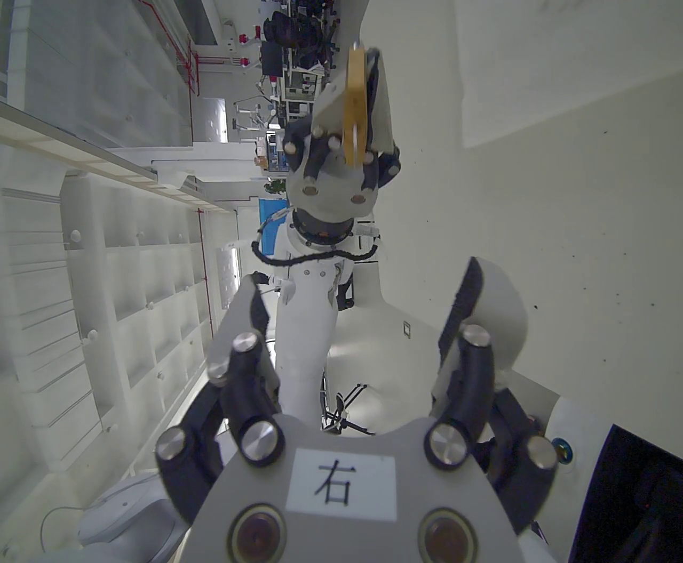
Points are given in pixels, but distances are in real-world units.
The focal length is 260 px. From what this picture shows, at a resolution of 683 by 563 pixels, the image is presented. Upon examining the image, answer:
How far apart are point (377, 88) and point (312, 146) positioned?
56 mm

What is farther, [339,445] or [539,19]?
[539,19]

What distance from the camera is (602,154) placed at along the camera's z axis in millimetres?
147

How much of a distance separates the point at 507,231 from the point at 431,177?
14.0 cm

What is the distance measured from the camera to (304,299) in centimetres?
31.0

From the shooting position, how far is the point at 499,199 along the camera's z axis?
22.9 centimetres

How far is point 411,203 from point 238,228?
5806mm

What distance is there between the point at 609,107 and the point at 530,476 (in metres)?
0.197

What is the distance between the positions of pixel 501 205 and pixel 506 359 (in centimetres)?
19.1

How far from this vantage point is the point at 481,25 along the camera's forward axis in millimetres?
218

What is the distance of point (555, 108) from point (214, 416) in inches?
10.18

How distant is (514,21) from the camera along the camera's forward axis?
0.185 meters

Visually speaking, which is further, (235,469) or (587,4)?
(587,4)

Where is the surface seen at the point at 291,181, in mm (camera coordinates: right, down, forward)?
(-42, -66, 203)

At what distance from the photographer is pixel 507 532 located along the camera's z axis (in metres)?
0.043

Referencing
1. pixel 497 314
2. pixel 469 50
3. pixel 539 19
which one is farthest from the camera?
pixel 469 50

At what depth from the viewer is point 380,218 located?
53.4 cm

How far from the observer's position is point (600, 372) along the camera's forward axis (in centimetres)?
15.9

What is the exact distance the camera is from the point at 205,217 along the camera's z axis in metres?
5.510

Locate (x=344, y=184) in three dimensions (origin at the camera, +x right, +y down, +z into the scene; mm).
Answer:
(1, -61, 194)

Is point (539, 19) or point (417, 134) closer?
point (539, 19)

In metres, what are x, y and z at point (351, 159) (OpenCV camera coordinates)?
(0.004, -0.057, 0.139)

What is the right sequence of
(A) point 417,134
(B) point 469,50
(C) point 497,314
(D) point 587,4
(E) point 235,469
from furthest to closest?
(A) point 417,134 → (B) point 469,50 → (D) point 587,4 → (C) point 497,314 → (E) point 235,469
